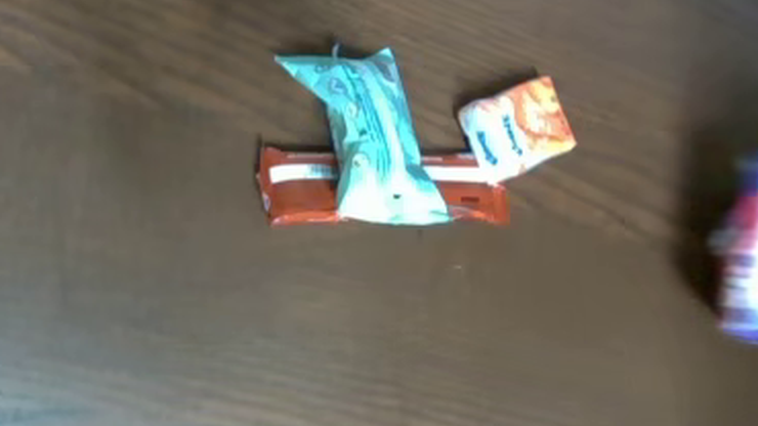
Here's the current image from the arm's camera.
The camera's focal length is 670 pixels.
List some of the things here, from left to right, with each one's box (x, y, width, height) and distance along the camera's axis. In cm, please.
- red snack bar: [258, 147, 252, 78], 40.3 cm
- light blue candy wrapper: [277, 49, 174, 176], 37.4 cm
- orange and white packet: [459, 76, 117, 106], 43.7 cm

